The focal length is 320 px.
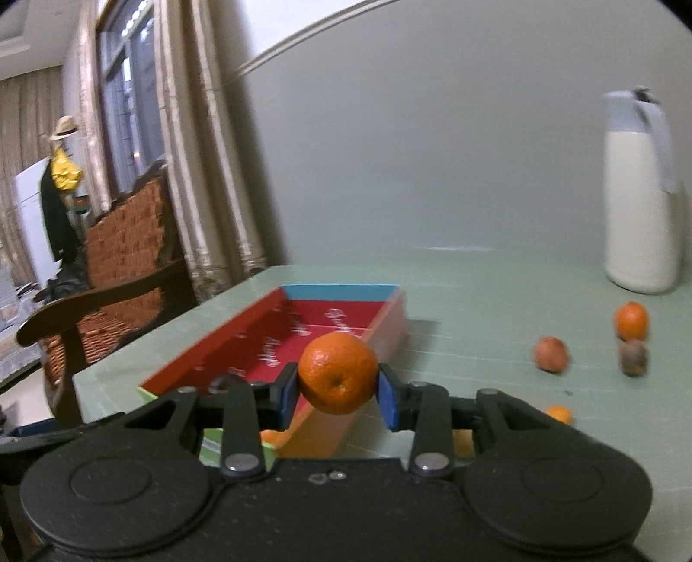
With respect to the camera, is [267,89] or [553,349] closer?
[553,349]

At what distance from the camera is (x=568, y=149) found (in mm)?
374

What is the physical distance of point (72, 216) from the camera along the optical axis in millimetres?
1698

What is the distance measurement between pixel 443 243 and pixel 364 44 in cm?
42.9

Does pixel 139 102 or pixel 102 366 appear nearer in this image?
pixel 102 366

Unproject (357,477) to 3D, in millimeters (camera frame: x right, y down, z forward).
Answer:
(4, 35, 53)

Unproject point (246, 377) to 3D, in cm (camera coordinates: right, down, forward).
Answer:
(-10.0, 9.2, 33.5)

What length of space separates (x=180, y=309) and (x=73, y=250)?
1658mm

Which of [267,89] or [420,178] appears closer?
[420,178]

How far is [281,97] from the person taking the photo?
64.8 centimetres

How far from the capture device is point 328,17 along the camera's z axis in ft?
1.62

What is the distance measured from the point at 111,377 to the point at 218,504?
0.46 meters

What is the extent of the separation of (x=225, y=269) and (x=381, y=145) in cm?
49.2

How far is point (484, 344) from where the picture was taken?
11.92 inches

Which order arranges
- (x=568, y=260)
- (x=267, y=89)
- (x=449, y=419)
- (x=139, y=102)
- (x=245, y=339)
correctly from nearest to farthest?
(x=449, y=419) → (x=245, y=339) → (x=568, y=260) → (x=267, y=89) → (x=139, y=102)

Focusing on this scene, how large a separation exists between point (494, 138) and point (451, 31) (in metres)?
0.21

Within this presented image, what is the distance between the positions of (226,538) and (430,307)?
39.7cm

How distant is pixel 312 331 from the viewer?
40.4 cm

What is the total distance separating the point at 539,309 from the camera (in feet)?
1.09

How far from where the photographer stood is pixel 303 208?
0.74 m

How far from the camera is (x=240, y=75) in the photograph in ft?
2.24

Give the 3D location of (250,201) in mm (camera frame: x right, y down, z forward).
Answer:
(-235, -248, 818)

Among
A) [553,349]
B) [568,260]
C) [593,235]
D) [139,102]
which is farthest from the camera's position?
[139,102]
